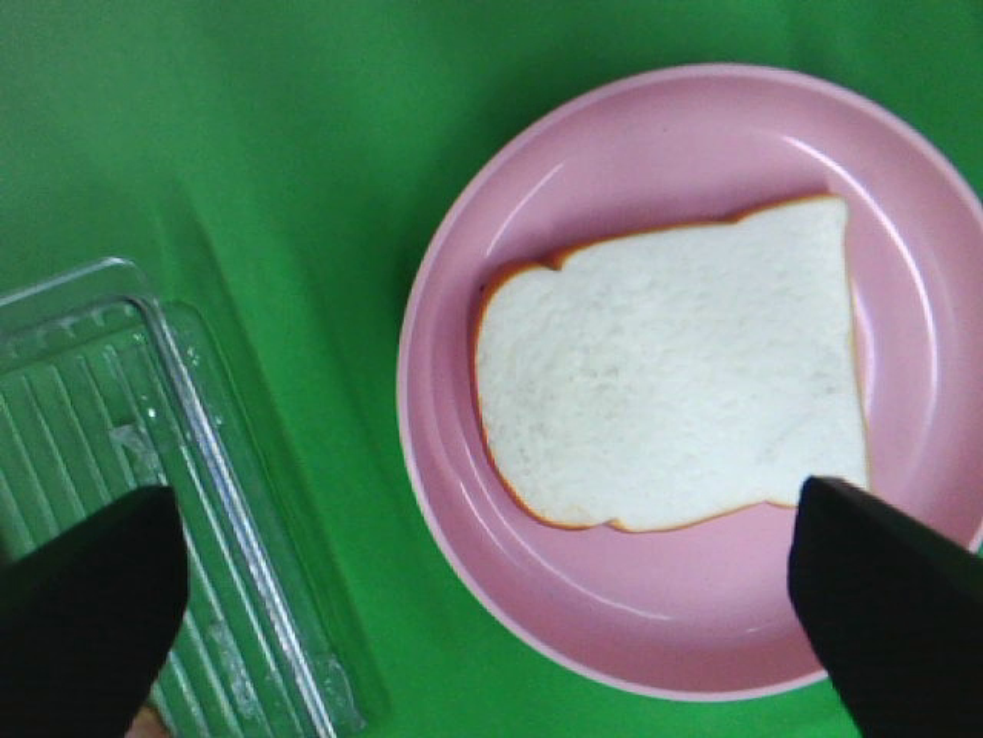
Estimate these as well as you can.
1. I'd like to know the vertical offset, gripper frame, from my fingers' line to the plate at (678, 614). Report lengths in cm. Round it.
down 12 centimeters
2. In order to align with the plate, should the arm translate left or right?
right
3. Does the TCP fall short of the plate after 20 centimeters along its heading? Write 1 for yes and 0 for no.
0
